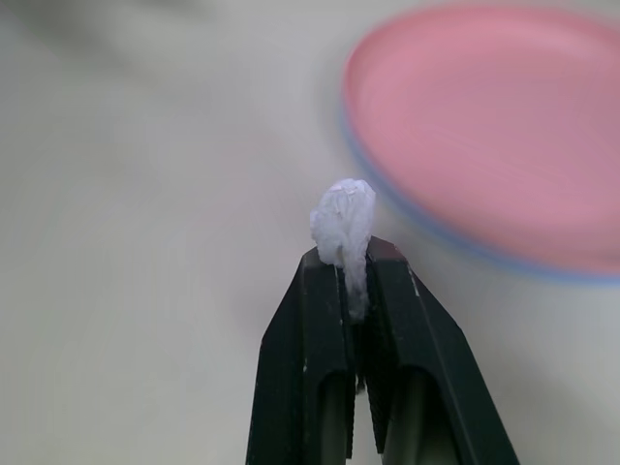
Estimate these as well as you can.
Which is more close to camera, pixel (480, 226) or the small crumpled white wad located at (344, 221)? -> The small crumpled white wad located at (344, 221) is closer.
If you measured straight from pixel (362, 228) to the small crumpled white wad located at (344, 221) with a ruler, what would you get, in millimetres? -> Around 4 millimetres, point to point.
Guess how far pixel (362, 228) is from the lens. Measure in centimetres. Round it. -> Depth: 8 centimetres.
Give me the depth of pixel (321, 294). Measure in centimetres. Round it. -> Pixel (321, 294) sits about 7 centimetres away.
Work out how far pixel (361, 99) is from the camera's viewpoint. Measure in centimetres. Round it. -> Its depth is about 21 centimetres.
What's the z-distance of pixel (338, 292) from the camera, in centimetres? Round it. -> Around 7 centimetres.
